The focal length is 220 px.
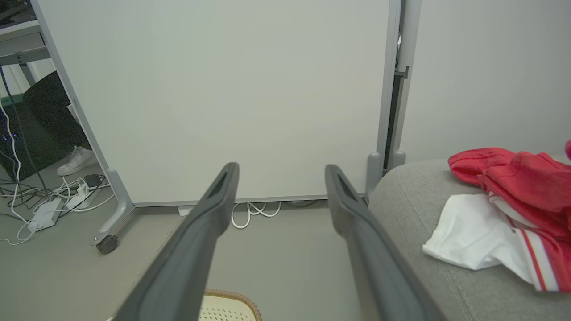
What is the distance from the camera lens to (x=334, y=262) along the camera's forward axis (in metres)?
0.652

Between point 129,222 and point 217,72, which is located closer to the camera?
point 217,72

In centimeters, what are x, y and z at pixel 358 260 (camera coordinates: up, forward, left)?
(-3.2, 6.8, -2.4)

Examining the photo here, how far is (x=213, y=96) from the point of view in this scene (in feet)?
2.185

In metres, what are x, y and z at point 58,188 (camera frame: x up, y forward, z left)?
(-0.159, 1.141, 1.232)

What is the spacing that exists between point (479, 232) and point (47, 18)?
1.101 meters

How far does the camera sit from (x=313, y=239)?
73.9cm

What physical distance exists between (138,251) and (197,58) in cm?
68.4

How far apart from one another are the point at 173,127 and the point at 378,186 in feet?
2.121

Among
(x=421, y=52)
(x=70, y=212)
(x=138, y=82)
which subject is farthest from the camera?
(x=70, y=212)

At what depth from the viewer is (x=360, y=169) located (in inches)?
29.86

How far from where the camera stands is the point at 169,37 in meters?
0.596

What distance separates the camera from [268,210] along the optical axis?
2.927 ft

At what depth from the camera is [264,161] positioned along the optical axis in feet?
2.499

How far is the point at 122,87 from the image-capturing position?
2.187ft

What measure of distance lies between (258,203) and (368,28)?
72.7cm

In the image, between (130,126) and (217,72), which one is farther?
(130,126)

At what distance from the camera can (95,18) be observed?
57.9 centimetres

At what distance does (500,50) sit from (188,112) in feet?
3.004

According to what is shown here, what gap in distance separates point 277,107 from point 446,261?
1.804 feet

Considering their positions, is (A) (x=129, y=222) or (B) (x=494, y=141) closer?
(B) (x=494, y=141)

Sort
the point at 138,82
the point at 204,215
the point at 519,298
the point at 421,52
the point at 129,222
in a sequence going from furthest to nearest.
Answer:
the point at 129,222
the point at 138,82
the point at 421,52
the point at 519,298
the point at 204,215

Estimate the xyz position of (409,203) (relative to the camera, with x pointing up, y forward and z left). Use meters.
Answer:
(-0.073, 0.358, -0.208)
